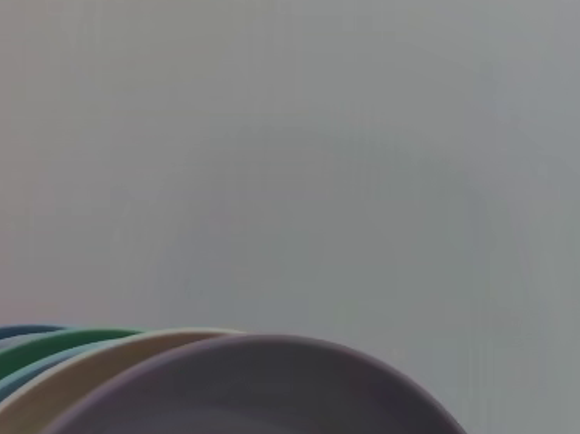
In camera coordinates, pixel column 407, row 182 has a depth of 49 cm.
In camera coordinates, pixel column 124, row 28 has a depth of 44 cm.
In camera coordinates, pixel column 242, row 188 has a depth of 45 cm.
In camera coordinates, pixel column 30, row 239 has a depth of 41 cm.
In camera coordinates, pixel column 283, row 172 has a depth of 46 cm.
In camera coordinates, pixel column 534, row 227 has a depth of 51 cm.
